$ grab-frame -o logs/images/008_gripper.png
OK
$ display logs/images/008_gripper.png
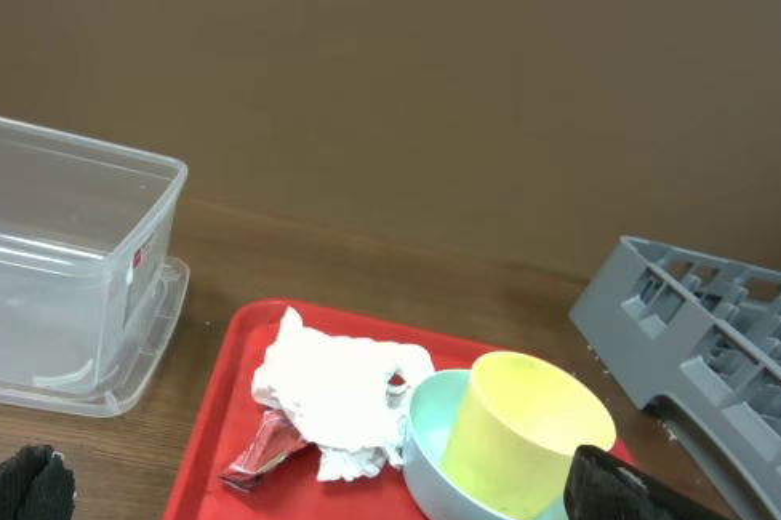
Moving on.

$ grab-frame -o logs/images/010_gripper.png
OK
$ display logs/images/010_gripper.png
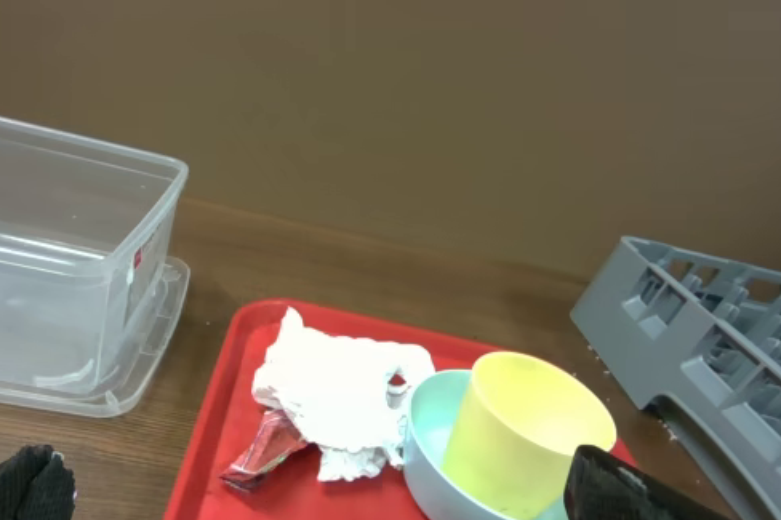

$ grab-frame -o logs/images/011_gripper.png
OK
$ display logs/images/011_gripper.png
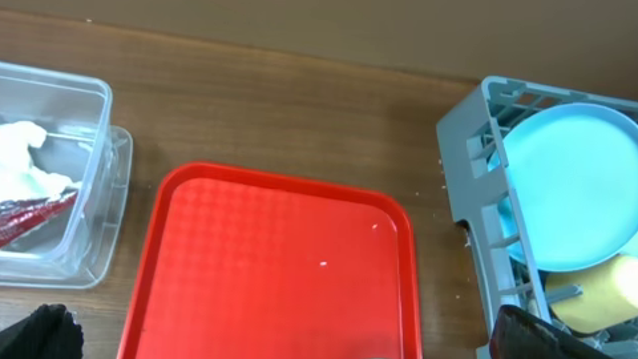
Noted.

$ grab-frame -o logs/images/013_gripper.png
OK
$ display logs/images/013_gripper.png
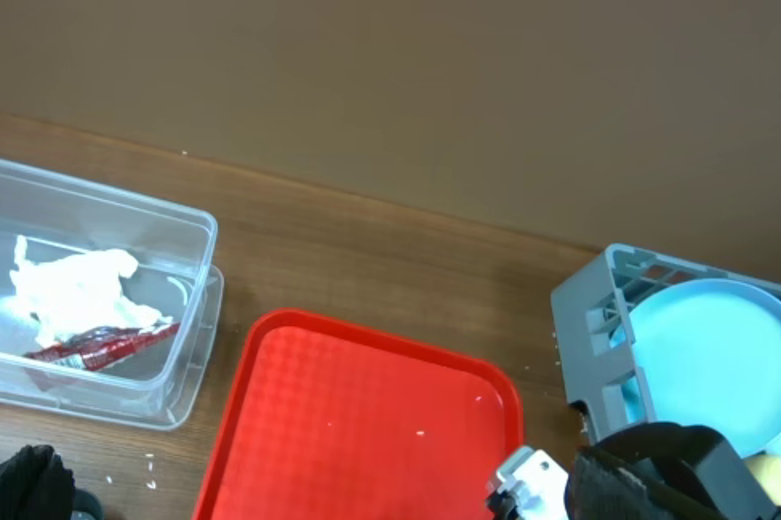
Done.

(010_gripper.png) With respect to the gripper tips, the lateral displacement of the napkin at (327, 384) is 0.5 cm to the right.
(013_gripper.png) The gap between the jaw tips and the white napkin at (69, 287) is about 43.4 cm.
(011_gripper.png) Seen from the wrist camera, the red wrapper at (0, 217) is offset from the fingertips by 25.6 cm to the left.
